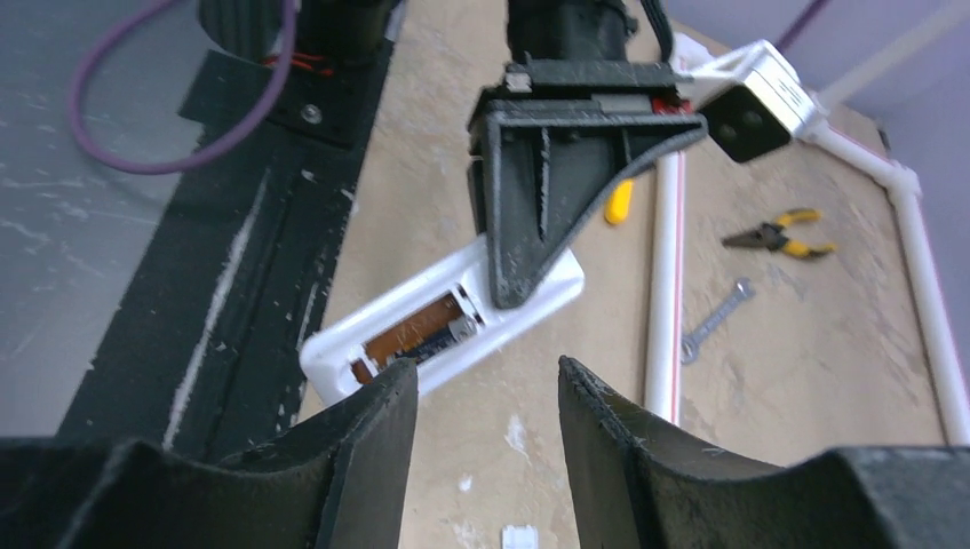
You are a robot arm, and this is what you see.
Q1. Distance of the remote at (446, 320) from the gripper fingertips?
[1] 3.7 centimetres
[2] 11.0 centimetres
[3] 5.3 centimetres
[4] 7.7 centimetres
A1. [4]

